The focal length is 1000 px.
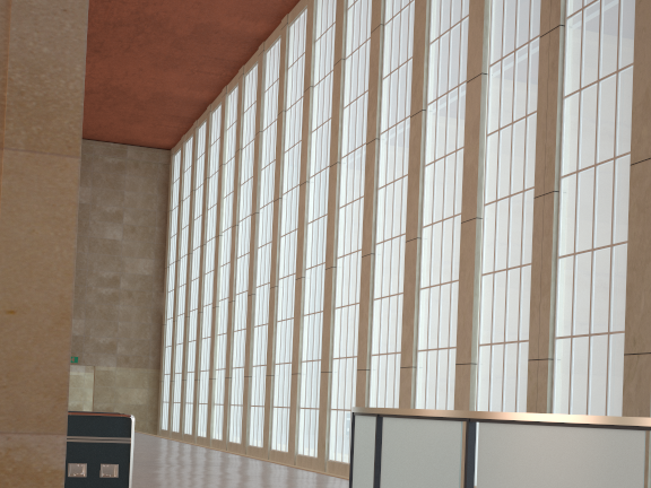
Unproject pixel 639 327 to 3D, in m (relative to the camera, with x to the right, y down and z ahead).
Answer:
(5.63, 1.49, 17.87)

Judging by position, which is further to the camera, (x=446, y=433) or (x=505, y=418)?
(x=446, y=433)

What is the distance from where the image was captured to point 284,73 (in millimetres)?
40959

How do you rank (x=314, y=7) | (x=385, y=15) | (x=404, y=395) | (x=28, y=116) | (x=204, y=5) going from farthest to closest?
1. (x=204, y=5)
2. (x=314, y=7)
3. (x=385, y=15)
4. (x=404, y=395)
5. (x=28, y=116)

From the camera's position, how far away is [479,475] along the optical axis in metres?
10.6

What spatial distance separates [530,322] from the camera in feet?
70.0

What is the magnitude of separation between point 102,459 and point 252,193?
102 ft

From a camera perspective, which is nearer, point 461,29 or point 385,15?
point 461,29

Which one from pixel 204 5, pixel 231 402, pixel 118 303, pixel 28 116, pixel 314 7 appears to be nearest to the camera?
pixel 28 116

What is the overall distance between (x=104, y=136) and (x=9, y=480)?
55378 millimetres

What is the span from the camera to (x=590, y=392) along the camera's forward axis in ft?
63.2

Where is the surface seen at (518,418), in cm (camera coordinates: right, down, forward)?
(199, 179, 1018)

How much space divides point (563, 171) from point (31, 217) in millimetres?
15497

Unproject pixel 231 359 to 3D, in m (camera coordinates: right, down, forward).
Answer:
(-4.30, 5.26, 45.27)

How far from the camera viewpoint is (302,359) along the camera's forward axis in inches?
1416

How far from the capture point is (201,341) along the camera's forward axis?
51547 millimetres

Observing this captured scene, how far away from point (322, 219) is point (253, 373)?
9548 millimetres

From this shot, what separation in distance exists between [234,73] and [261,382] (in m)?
15.9

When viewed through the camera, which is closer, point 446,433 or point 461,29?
point 446,433

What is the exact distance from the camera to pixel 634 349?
17.9m

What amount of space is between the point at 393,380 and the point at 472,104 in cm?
803

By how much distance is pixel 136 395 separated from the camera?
199ft

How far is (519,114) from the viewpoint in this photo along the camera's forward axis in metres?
23.1
